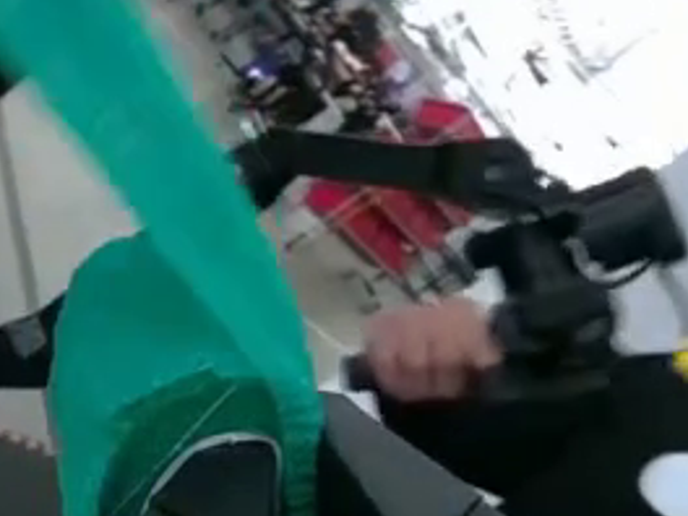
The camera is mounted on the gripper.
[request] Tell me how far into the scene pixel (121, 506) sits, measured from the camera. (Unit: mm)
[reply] 100mm
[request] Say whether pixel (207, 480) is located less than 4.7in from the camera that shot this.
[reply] yes
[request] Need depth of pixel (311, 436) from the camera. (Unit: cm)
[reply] 9.1cm
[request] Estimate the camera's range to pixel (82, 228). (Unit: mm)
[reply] 3342mm
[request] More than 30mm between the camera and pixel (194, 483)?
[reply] yes
